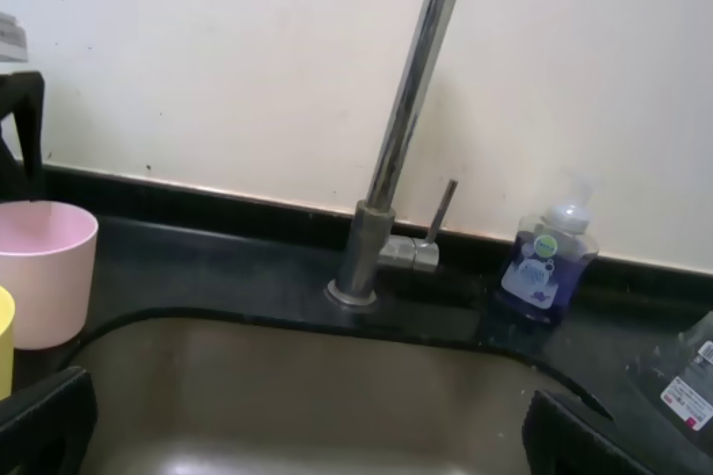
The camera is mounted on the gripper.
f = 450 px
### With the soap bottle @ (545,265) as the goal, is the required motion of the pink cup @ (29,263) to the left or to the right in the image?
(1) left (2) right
2

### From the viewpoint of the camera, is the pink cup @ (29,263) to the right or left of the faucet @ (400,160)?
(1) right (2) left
2

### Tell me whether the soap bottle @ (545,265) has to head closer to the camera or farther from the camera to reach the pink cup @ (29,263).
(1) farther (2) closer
2

